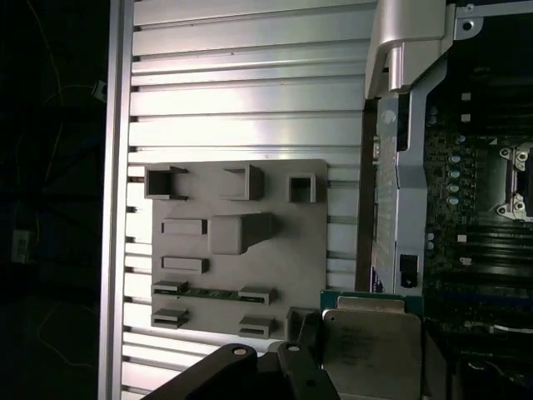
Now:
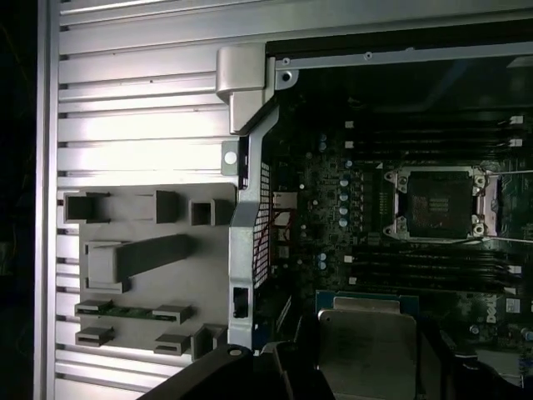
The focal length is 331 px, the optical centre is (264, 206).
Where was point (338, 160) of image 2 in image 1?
[447, 135]
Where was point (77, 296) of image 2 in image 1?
[147, 276]
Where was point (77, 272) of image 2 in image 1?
[147, 251]
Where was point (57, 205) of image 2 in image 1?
[127, 182]
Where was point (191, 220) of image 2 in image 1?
[288, 196]
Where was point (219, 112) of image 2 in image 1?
[309, 86]
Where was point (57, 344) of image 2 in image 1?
[123, 326]
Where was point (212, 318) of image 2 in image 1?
[299, 302]
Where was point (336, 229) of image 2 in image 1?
[443, 208]
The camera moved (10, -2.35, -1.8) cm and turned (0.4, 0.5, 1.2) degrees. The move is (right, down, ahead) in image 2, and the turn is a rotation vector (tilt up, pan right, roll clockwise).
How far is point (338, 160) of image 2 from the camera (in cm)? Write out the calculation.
Same point in image 1: (447, 135)
Lens distortion: small
Without the rotation = (447, 135) rotated by (-0.4, -0.5, -1.2) degrees = (441, 134)
Shift in x = 441 - 338 = 103 px
Pixels from centre = 441 - 264 = 177 px
Depth = (focal length · move right - pixels from centre · move ahead) / shift = (331 · 10 - 177 · (-1.8)) / 103 = (3310 - (-318.6)) / 103 = 3628.6 / 103 = 35.2 cm
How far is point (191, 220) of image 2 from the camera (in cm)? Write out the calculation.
Same point in image 1: (288, 196)
Lens distortion: small
Without the rotation = (288, 196) rotated by (-0.4, -0.5, -1.2) degrees = (285, 198)
Shift in x = 285 - 191 = 94 px
Pixels from centre = 285 - 264 = 21 px
Depth = (focal length · move right - pixels from centre · move ahead) / shift = (331 · 10 - 21 · (-1.8)) / 94 = (3310 - (-37.8)) / 94 = 3347.8 / 94 = 35.6 cm
